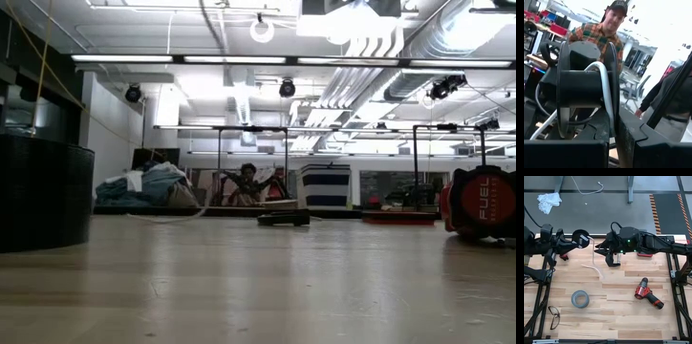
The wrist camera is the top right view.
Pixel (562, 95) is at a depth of 0.11 metres.
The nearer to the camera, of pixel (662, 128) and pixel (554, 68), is pixel (554, 68).
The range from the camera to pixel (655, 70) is 4.55 metres.
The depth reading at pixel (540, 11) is 4.54 metres.
